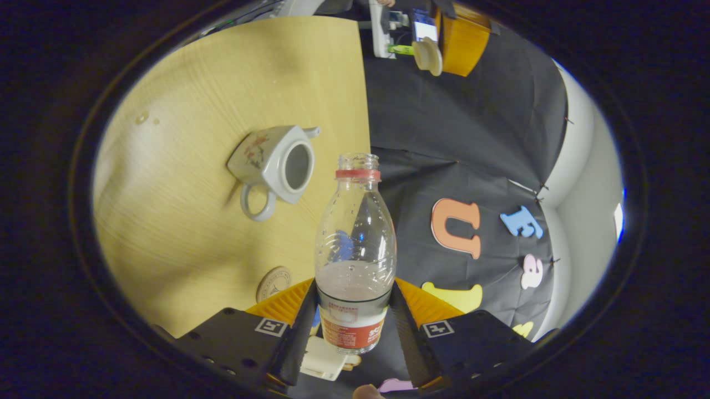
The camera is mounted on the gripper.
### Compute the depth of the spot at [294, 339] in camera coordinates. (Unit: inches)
Around 2.5 inches

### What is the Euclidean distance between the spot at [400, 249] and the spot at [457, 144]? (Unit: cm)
Around 68.4 centimeters

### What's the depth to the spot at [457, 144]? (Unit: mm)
Around 774 millimeters

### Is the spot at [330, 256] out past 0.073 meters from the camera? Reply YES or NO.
YES

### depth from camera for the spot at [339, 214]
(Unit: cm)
Around 10.3 centimeters

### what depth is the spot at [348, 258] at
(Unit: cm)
Around 10.0 centimeters

